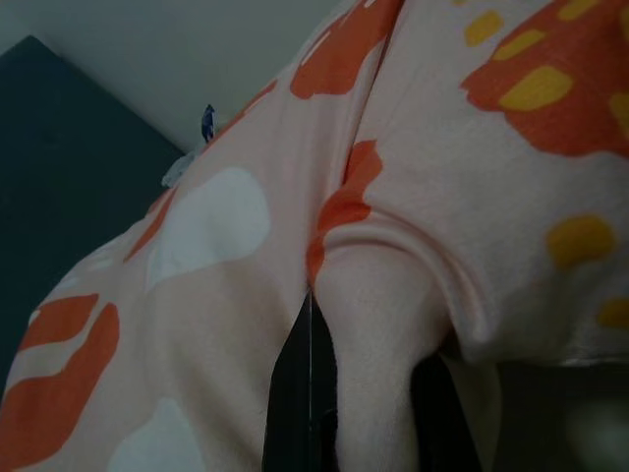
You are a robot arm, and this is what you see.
Question: How far from the surface at (117, 312) is the surface at (395, 450) in mm? Roughly is fine.
Answer: 122 mm.

Question: How far from the surface at (469, 283) is the surface at (183, 192) in mm? Roughly is fine.
Answer: 114 mm.

Question: How far from the surface at (601, 214) is the surface at (165, 251) in mm? Roughly is fine.
Answer: 120 mm.

Question: Tell me how far into the scene the surface at (395, 450) sits, measured from the camera. (Unit: mm) Roughly is fine.
Answer: 60 mm.

Question: what depth is the surface at (165, 251) at
(Unit: mm) Roughly is fine.
Answer: 135 mm.

Question: Please report the distance between the lens and the surface at (183, 192). (Unit: mm) Roughly is fine.
Answer: 151 mm.

